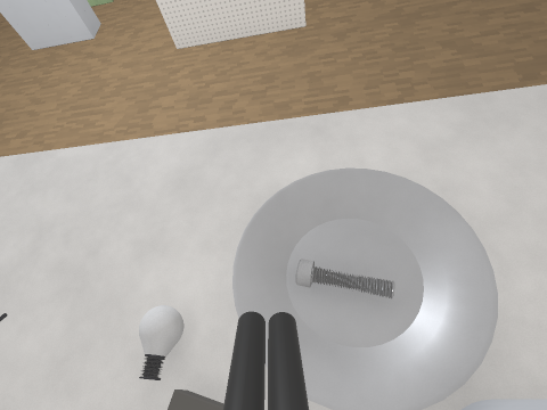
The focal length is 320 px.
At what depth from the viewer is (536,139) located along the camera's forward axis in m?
0.270

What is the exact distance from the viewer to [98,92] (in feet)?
4.847

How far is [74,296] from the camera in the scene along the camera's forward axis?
25.6 cm

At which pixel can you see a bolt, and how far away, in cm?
(352,281), 21.4 cm

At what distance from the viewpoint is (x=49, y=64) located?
5.520ft

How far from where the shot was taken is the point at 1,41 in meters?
1.915

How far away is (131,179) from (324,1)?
1.637m

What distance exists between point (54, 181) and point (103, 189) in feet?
0.211

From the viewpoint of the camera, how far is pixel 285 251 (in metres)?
0.244

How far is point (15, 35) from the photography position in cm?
192.5

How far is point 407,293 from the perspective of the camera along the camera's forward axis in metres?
0.218

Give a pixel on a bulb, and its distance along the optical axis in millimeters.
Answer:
(158, 337), 204 millimeters

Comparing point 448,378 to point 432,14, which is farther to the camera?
point 432,14

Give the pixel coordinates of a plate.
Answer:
(362, 327)

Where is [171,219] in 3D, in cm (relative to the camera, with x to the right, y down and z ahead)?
(-9.2, 1.3, 28.2)

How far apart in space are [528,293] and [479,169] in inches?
3.92

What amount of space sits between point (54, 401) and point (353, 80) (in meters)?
1.297

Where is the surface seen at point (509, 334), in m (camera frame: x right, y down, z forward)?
(0.144, 0.079, 0.202)

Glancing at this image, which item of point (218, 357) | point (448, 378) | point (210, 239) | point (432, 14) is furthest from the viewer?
point (432, 14)

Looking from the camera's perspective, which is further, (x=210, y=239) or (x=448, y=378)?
(x=210, y=239)
